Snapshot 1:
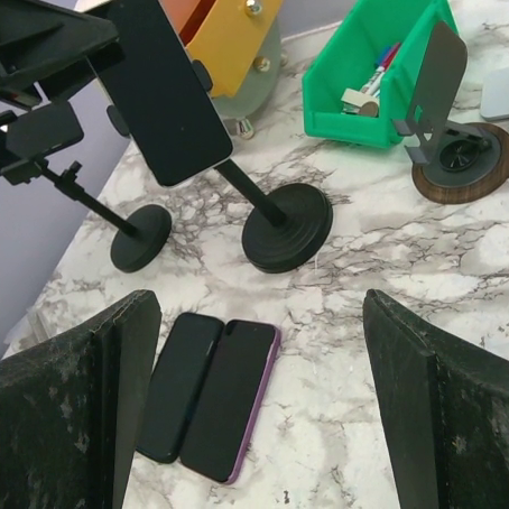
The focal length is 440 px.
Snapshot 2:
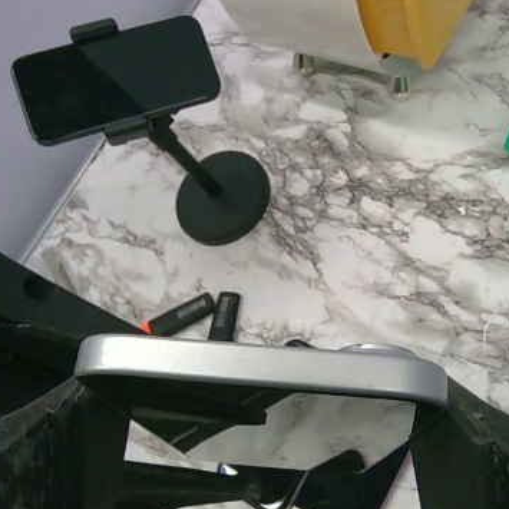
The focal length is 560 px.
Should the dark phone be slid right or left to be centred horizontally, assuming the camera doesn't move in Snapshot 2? Right
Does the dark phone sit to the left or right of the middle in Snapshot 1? Left
